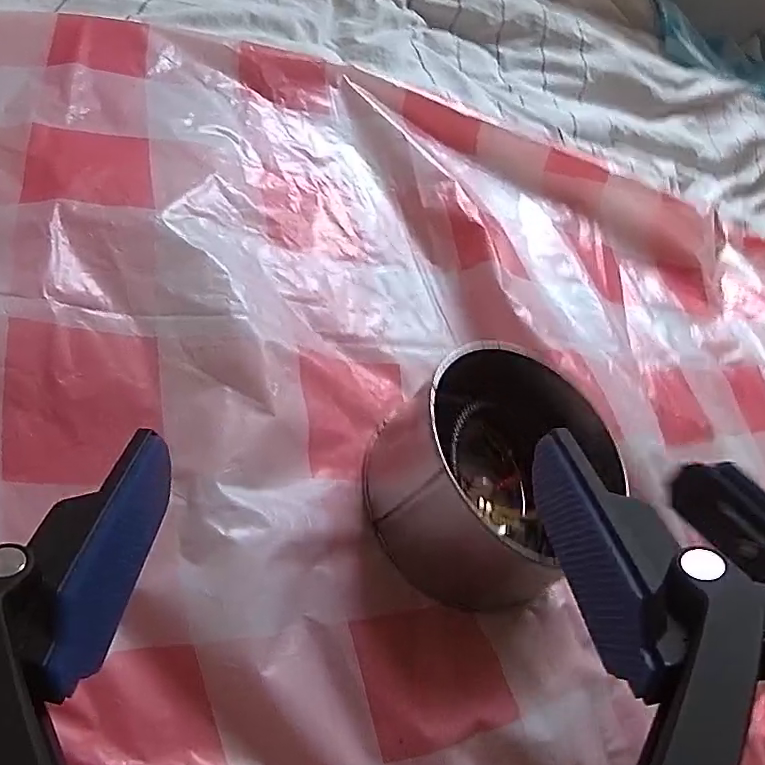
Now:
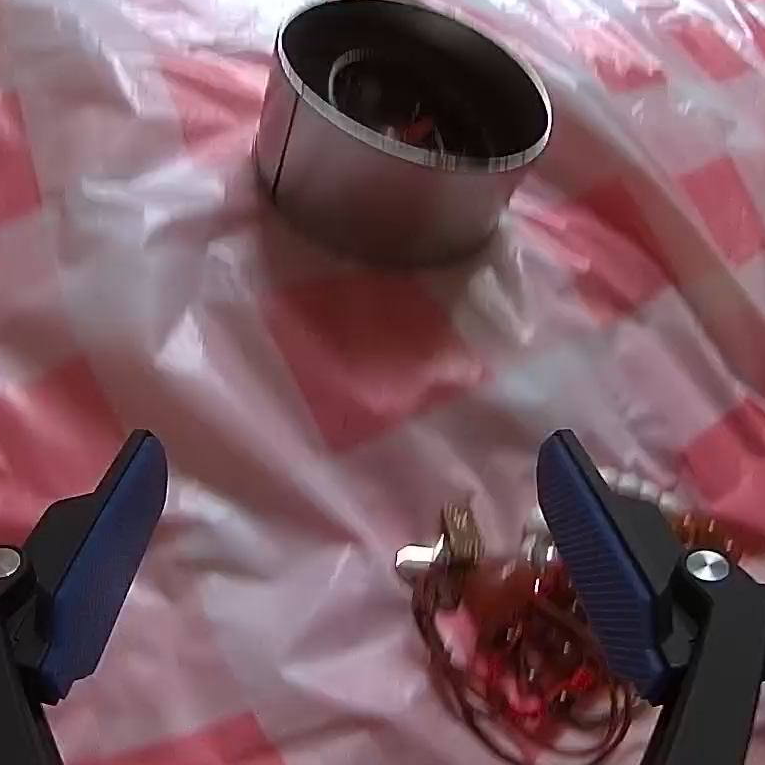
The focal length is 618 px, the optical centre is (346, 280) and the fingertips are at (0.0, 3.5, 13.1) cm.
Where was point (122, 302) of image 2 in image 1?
[239, 613]
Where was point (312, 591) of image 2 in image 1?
out of view
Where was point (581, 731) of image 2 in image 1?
out of view
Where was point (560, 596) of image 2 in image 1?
out of view
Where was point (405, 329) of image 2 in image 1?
[461, 665]
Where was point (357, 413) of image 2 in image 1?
[411, 733]
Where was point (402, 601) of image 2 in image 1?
out of view
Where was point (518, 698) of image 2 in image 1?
out of view
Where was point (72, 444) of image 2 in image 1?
[164, 713]
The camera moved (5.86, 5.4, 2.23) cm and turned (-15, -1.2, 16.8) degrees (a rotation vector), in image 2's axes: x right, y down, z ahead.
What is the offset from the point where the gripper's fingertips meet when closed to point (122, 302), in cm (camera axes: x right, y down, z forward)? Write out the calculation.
Match in image 1: (239, 613)
Lens distortion: large, but it mostly cancels out here
Corrected for the turn = (239, 613) rotated by (15, 1.2, -16.8) degrees = (331, 440)
Shift in x = 331 - 122 = 209 px
Pixels from centre = 331 - 346 = -15 px
Depth = (focal length × move right - pixels from centre × move ahead) / shift = (618 × 5.86 - (-15) × 2.23) / 209 = (3621.48 - (-33.45)) / 209 = 3654.93 / 209 = 17.5 cm
Right of the camera ≈ -6.7 cm
Down from the camera ≈ 0.6 cm
Offset = (right, down, depth) - fingertips = (-6.7, 0.6, 17.5) - (0.0, 3.5, 13.1) = (-6.7, -2.9, 4.4) cm
Between the fingers? no
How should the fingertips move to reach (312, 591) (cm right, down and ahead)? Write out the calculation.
Match in image 1: out of view, so can't triangulate
Depth ≈ 14.5 cm
Right of the camera ≈ -0.9 cm
Down from the camera ≈ 8.0 cm
Offset = (right, down, depth) - fingertips = (-0.9, 8.0, 14.5) - (0.0, 3.5, 13.1) = (-0.9, 4.5, 1.4) cm
Between the fingers? no
